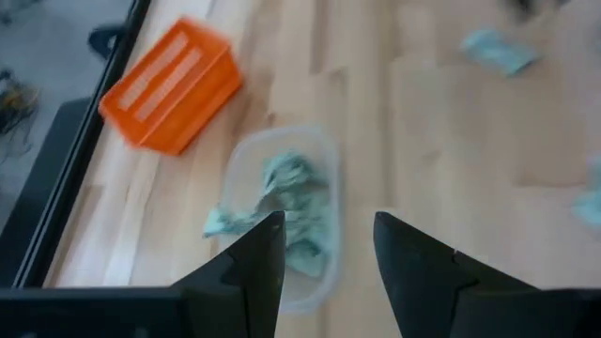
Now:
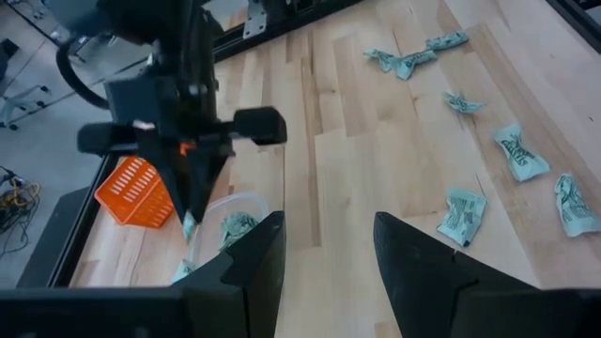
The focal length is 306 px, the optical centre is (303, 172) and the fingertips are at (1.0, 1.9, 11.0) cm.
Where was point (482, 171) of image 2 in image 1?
out of view
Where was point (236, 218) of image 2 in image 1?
[283, 159]
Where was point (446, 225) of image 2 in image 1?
[588, 205]
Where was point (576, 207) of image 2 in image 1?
out of view
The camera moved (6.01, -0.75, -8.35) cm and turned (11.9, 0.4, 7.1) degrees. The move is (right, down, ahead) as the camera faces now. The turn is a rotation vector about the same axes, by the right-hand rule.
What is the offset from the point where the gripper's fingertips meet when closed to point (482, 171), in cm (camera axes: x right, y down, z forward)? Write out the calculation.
In image 1: out of view, so can't triangulate
Depth by eye ≈ 29.5 cm
Right of the camera = (x − centre x) × depth ÷ focal length = (482 − 303) × 29.5 ÷ 306 = 17.3 cm
Down from the camera = (y − centre y) × depth ÷ focal length = (171 − 172) × 29.5 ÷ 306 = -0.1 cm
Offset = (right, down, depth) − fingertips = (17.3, -0.1, 29.5) − (1.0, 1.9, 11.0) = (16.3, -2.0, 18.5) cm
Between the fingers? no
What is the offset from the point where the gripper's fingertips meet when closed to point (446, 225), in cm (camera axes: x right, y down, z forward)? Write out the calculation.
In image 1: (588, 205)
Lens distortion: small
Without the rotation = (588, 205) rotated by (-11.9, -0.4, -7.1) degrees = (599, 234)
Disparity in x = 599 − 446 = 153 px
Pixels from centre = 599 − 303 = 296 px
Depth = (focal length × move right − pixels from centre × move ahead) ÷ disparity = (306 × 6.01 − 296 × (-8.35)) ÷ 153 = (1839.06 − (-2471.6)) ÷ 153 = 4310.66 ÷ 153 = 28.2 cm
Right of the camera = (x − centre x) × depth ÷ focal length = (446 − 303) × 28.2 ÷ 306 = 13.2 cm
Down from the camera = (y − centre y) × depth ÷ focal length = (225 − 172) × 28.2 ÷ 306 = 4.9 cm
Offset = (right, down, depth) − fingertips = (13.2, 4.9, 28.2) − (1.0, 1.9, 11.0) = (12.2, 3.0, 17.2) cm
Between the fingers? no
